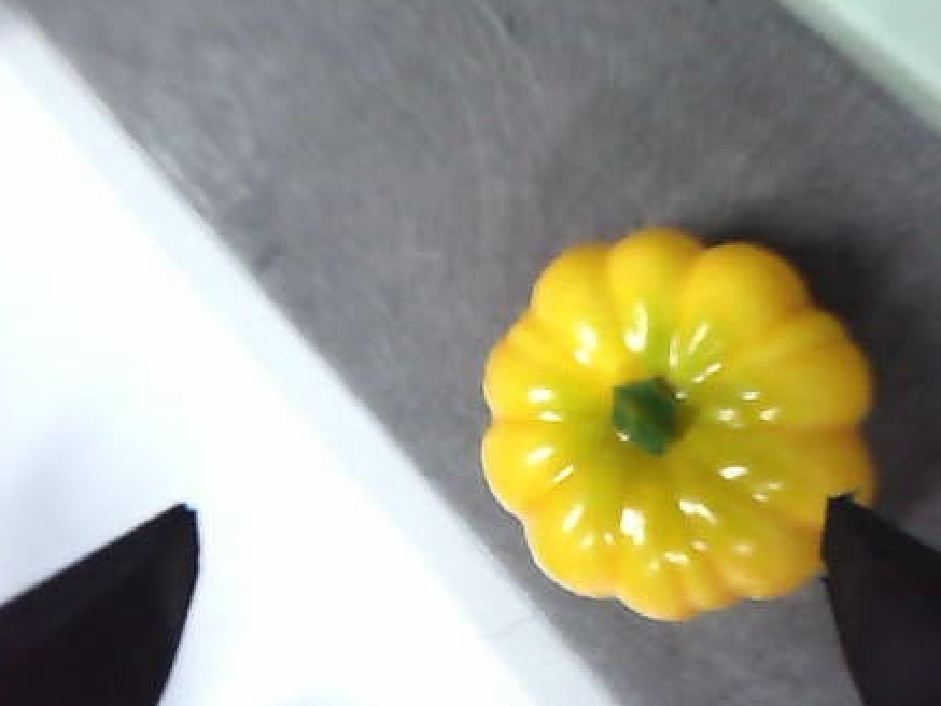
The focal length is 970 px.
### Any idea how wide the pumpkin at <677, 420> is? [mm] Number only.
72

